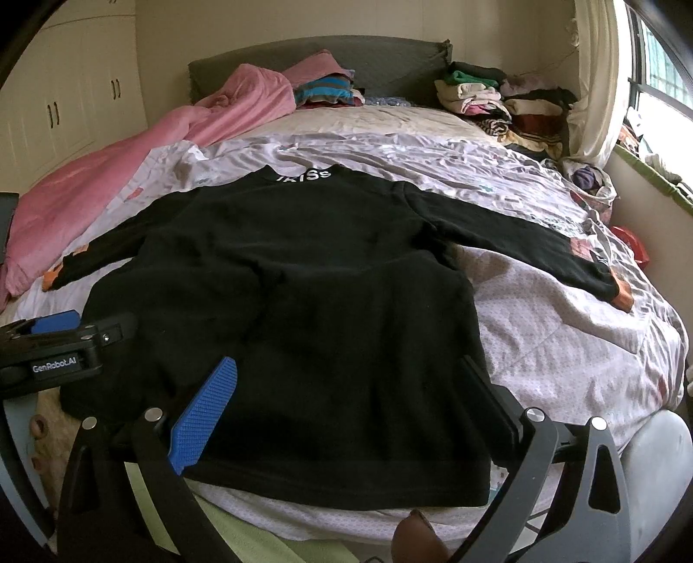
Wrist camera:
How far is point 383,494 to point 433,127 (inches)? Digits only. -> 47.4
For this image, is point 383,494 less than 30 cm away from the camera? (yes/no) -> yes
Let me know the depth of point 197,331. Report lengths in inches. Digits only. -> 8.0
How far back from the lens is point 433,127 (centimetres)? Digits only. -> 94.9
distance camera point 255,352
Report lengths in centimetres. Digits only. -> 19.4
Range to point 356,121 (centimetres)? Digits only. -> 99.0
